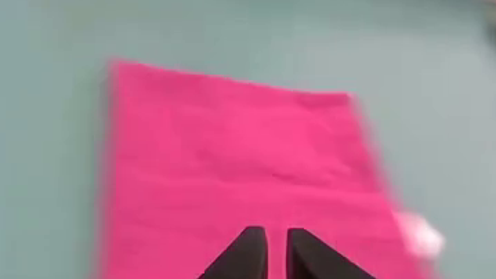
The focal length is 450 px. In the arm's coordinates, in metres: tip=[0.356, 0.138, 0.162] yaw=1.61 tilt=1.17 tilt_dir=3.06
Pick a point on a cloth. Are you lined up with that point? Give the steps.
Cloth: at (236, 155)
Where the gripper would land if lowered straight down: below the picture
Error right in the picture ≈ 0.035 m
Error up in the picture ≈ 0.192 m
Picture right, in the arm's axes = (cos(yaw), sin(yaw)) = (cos(1.61), sin(1.61)) = (-0.039, 0.999)
Picture up, in the arm's axes = (-sin(yaw), cos(yaw)) = (-0.999, -0.039)
Move = error right * picture right + error up * picture up = 0.035 * (-0.039, 0.999) + 0.192 * (-0.999, -0.039) = (-0.193, 0.027) m
New position = tip + move = (0.356, 0.138) + (-0.193, 0.027) = (0.163, 0.165) m
Length of the move = sqrt((-0.193)^2 + 0.027^2) = 0.195 m
Lined up (within 0.02 m)? 0.195 >= 0.02, so no
